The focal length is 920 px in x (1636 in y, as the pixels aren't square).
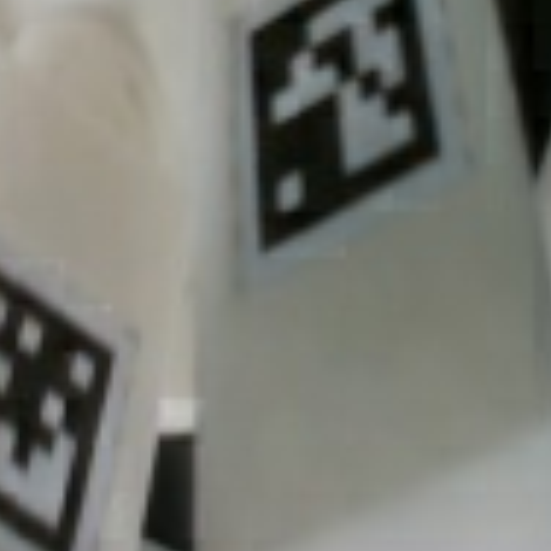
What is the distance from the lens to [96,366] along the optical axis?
0.430 feet

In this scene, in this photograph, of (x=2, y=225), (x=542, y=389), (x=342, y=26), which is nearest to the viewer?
(x=542, y=389)

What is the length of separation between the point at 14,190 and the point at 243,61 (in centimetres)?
4.3

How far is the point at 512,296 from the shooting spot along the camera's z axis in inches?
3.24

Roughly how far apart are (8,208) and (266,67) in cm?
4.7

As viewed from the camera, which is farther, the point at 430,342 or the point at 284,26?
the point at 284,26

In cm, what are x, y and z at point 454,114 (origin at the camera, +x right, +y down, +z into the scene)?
(1.8, -0.9, 9.2)

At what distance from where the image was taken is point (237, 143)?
10.4 centimetres

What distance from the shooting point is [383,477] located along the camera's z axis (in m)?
0.081

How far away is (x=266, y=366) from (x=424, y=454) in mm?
18

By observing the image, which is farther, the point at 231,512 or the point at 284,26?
the point at 284,26

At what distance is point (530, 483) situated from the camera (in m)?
0.079

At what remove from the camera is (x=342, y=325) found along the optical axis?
3.49 inches

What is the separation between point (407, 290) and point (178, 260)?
6.5 cm

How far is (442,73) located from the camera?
95 millimetres

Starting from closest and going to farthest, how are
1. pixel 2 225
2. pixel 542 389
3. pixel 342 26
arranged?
pixel 542 389 < pixel 342 26 < pixel 2 225

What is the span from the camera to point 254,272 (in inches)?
3.77

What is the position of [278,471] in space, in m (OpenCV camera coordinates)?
(0.000, 0.010, 0.086)

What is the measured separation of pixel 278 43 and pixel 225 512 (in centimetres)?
3.4

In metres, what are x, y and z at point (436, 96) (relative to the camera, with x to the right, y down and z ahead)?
(0.017, -0.010, 0.094)

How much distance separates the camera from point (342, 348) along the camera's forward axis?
88 millimetres
